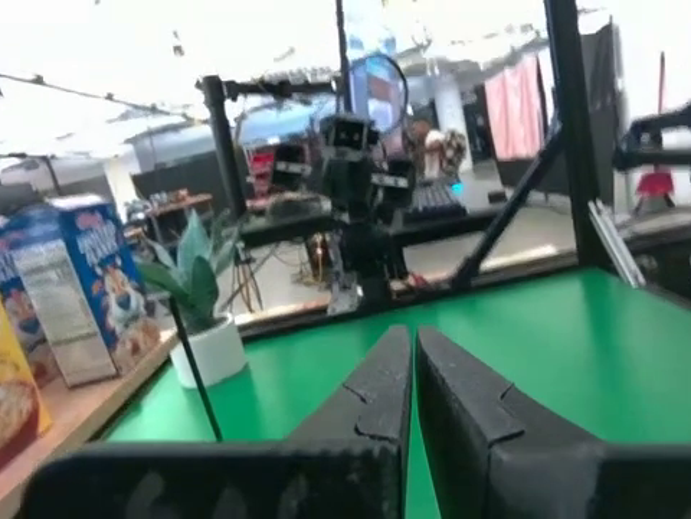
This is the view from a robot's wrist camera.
**Question:** distance from camera to point column 282, row 175? [metres] Tell me briefly.
**Answer:** From the lens, point column 282, row 175 is about 0.61 m away.

**Question:** distance from camera to point column 164, row 117? [metres] Tell me briefly.
**Answer:** From the lens, point column 164, row 117 is about 4.92 m away.

**Question:** distance from camera to point column 150, row 91? [metres] Tell me briefly.
**Answer:** From the lens, point column 150, row 91 is about 4.80 m away.

